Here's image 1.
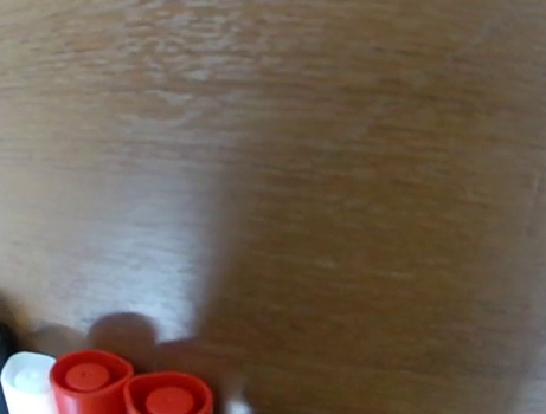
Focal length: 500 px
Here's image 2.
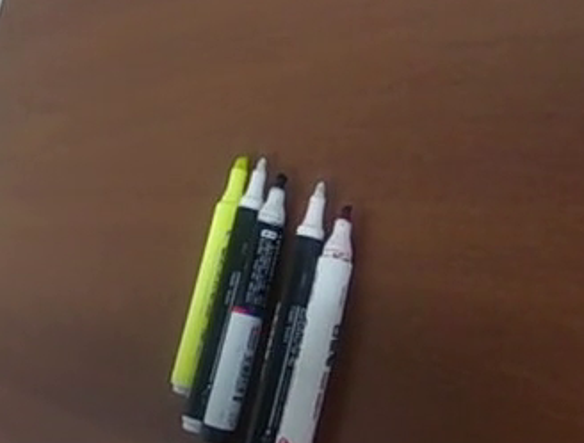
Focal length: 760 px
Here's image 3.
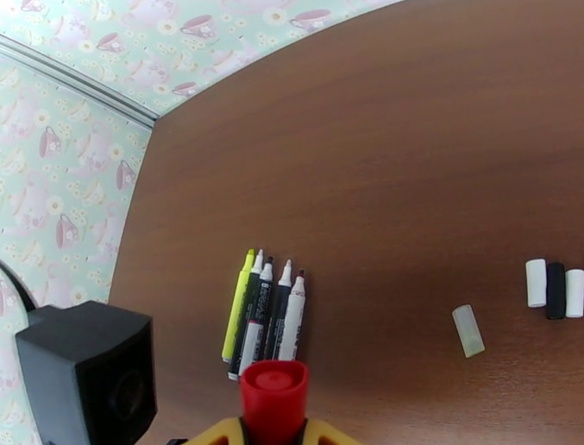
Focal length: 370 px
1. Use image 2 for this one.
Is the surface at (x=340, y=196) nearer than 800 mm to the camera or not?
Yep.
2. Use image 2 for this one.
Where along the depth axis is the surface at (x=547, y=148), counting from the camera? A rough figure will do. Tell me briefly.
288 mm or so.
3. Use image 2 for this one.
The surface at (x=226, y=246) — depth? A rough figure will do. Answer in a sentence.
The surface at (x=226, y=246) sits about 369 mm away.
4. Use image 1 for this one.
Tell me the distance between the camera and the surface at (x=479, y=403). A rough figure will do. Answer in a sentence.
The camera is 84 mm from the surface at (x=479, y=403).
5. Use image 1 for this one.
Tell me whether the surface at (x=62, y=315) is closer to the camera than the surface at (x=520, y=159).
Nope.
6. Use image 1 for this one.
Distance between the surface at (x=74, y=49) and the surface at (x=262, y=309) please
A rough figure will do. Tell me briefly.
approx 58 mm
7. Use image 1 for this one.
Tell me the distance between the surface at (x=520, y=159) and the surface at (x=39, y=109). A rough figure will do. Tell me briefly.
About 86 mm apart.
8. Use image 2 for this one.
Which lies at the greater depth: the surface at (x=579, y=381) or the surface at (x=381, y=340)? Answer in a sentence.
The surface at (x=381, y=340) is further away.
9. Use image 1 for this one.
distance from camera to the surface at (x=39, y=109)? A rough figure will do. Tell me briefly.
About 88 mm.
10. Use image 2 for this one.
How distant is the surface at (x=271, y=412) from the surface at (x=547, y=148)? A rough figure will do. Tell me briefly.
About 164 mm.
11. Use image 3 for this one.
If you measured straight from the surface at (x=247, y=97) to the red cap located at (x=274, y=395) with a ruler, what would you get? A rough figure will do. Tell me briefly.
approx 516 mm
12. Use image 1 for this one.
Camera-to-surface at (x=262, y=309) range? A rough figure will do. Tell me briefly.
Maybe 89 mm.
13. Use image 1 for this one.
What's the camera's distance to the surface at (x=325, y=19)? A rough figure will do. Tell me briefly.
Roughly 71 mm.
